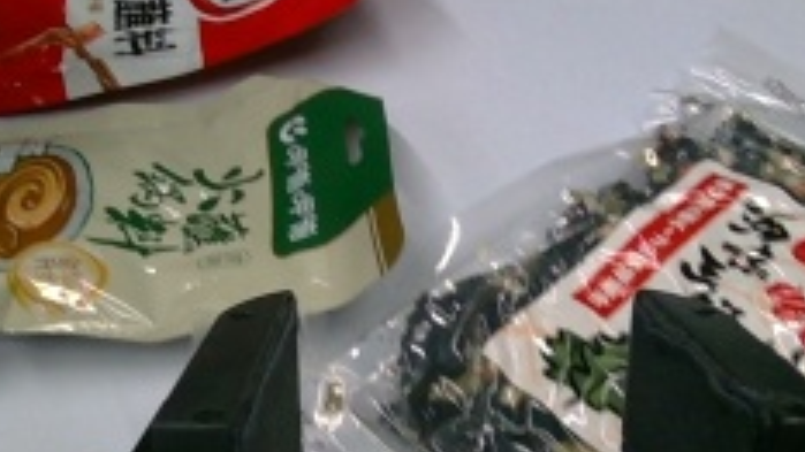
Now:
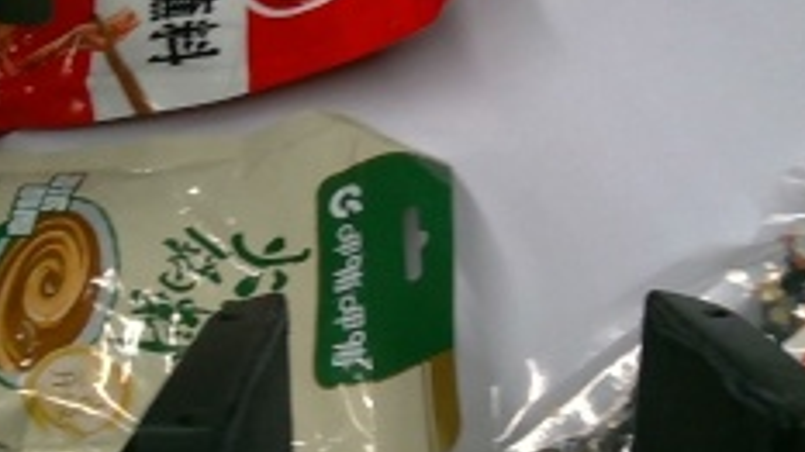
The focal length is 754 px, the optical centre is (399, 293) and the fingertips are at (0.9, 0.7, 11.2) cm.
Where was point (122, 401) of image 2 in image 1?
[98, 283]
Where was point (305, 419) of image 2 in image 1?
[267, 281]
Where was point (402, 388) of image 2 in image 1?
[351, 236]
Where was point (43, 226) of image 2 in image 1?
[22, 164]
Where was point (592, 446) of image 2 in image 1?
[519, 268]
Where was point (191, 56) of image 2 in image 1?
[152, 50]
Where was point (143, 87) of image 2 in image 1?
[110, 69]
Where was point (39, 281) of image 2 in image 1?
[20, 199]
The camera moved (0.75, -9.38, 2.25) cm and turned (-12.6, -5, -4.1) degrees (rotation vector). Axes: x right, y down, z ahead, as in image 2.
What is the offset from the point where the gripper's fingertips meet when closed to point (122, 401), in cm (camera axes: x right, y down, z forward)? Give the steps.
Same point in image 1: (98, 283)
Lens distortion: small
Without the rotation = (98, 283) rotated by (12.6, 5, 4.1) degrees = (172, 97)
Disparity in y = 97 - 401 = -304 px
Pixels from centre = 97 - 293 = -196 px
Depth = (focal length * move down - pixels from centre * move ahead) / disparity = (754 * (-9.38) - (-196) * 2.25) / (-304) = (-7072.52 - (-441)) / (-304) = -6631.52 / (-304) = 21.8 cm
Right of the camera = (x - centre x) * depth / focal length = (122 - 399) * 21.8 / 754 = -8.0 cm
Down from the camera = (y - centre y) * depth / focal length = (401 - 293) * 21.8 / 754 = 3.1 cm
From the fingertips = (right, down, depth) - fingertips = (-8.0, 3.1, 21.8) - (0.9, 0.7, 11.2) = (-8.9, 2.4, 10.6) cm
Between the fingers? no
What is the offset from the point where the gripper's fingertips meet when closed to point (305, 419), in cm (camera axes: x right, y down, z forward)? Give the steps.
Same point in image 1: (267, 281)
Lens distortion: small
Without the rotation = (267, 281) rotated by (12.6, 5, 4.1) degrees = (339, 106)
Disparity in y = 106 - 419 = -313 px
Pixels from centre = 106 - 293 = -187 px
Depth = (focal length * move down - pixels from centre * move ahead) / disparity = (754 * (-9.38) - (-187) * 2.25) / (-313) = (-7072.52 - (-420.75)) / (-313) = -6651.77 / (-313) = 21.3 cm
Right of the camera = (x - centre x) * depth / focal length = (305 - 399) * 21.3 / 754 = -2.7 cm
Down from the camera = (y - centre y) * depth / focal length = (419 - 293) * 21.3 / 754 = 3.6 cm
From the fingertips = (right, down, depth) - fingertips = (-2.7, 3.6, 21.3) - (0.9, 0.7, 11.2) = (-3.6, 2.9, 10.1) cm
Between the fingers? no
